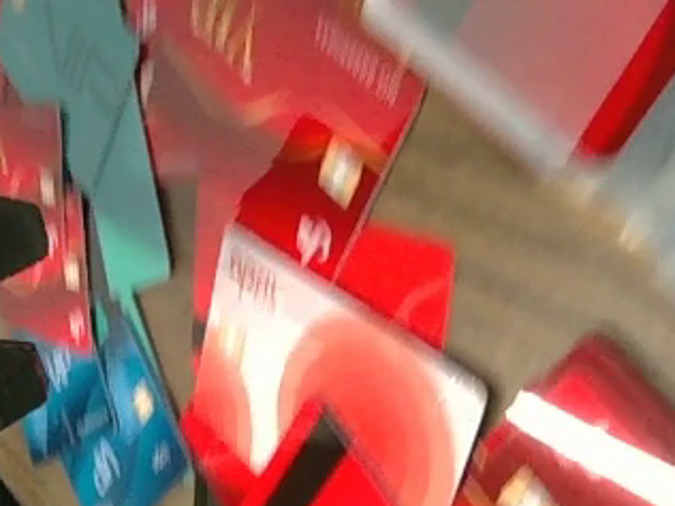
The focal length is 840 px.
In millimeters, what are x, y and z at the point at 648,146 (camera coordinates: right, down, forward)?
(47, -16, 131)

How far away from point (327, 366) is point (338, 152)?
47mm

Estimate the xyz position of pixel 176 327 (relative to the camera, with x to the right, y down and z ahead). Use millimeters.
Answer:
(-46, 21, 234)

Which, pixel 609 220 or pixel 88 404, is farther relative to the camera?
pixel 88 404

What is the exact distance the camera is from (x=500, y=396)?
0.156m

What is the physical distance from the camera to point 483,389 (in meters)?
0.158

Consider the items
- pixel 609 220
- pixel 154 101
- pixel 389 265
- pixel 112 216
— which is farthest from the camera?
pixel 112 216

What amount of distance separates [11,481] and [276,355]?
204 mm

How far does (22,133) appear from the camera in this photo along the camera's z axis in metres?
0.288

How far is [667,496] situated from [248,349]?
10.6cm

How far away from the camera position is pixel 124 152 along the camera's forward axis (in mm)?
242

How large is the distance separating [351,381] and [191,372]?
6.7 cm

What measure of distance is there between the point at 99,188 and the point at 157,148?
1.31 inches

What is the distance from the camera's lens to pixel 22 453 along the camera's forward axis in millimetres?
329

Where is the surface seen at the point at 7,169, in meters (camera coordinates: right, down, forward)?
(-0.123, -0.031, 0.303)

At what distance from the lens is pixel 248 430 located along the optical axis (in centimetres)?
21.0

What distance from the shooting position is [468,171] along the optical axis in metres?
0.157

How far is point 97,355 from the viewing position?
267mm

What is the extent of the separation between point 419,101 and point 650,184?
0.161 ft

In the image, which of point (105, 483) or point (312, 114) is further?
point (105, 483)

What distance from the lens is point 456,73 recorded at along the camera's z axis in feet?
0.507

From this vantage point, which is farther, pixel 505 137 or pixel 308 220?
pixel 308 220

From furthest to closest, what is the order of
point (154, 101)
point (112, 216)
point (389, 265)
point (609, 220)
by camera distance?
1. point (112, 216)
2. point (154, 101)
3. point (389, 265)
4. point (609, 220)
